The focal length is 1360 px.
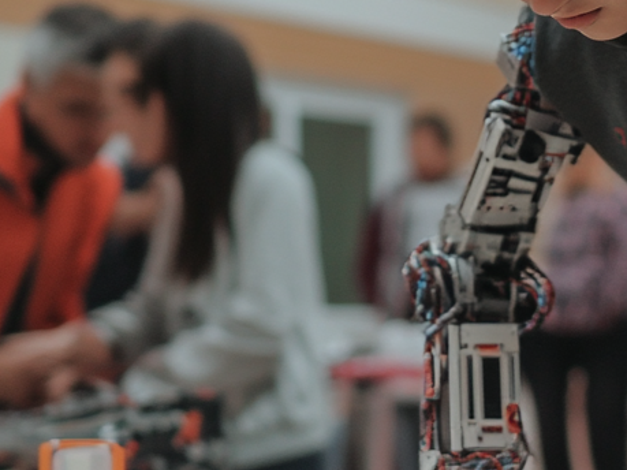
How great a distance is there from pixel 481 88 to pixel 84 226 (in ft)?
21.7

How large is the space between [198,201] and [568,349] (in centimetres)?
229

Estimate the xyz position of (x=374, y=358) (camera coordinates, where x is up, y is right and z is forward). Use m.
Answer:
(-0.41, 0.21, 4.48)

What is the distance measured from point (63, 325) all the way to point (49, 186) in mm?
342

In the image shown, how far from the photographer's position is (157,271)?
3.17 metres

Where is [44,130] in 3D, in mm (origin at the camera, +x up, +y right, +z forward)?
(234, -591, 3167)

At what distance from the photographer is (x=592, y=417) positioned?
4831mm

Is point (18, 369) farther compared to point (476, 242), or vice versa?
point (18, 369)

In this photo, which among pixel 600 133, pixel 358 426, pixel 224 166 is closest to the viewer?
pixel 600 133

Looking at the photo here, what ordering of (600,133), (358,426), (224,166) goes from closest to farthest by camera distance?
(600,133) → (224,166) → (358,426)

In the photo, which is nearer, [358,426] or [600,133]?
[600,133]

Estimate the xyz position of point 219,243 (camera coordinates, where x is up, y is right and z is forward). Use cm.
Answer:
(-2, -19, 295)

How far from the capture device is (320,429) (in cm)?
296

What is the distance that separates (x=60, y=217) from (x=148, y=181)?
0.47m

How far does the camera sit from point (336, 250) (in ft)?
29.5

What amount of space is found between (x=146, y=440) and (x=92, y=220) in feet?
3.39

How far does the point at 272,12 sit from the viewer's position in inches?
324

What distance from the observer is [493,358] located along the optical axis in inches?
62.9

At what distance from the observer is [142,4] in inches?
308

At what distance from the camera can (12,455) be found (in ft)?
8.40

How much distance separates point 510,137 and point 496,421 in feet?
1.14

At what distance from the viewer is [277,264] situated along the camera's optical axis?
2.90m

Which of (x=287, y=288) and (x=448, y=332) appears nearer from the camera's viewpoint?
(x=448, y=332)
